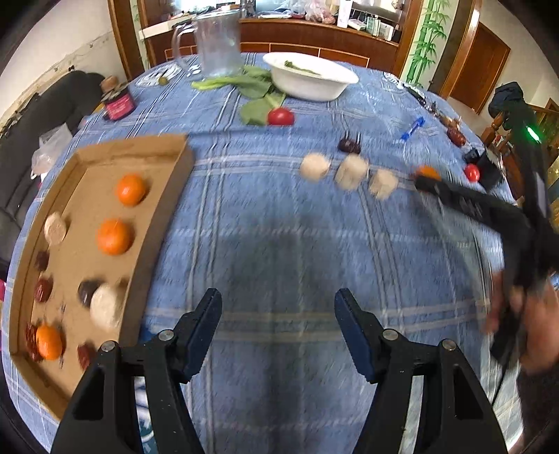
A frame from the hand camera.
Input: Which one is more distant from the lens: the blue plaid cloth near (x=255, y=232) or the tomato near (x=280, y=115)?
A) the tomato
B) the blue plaid cloth
Output: A
Input: Determine whether the tan peeled fruit chunk near (x=354, y=167) is wider than 1.4 cm.
A) Yes
B) No
Output: A
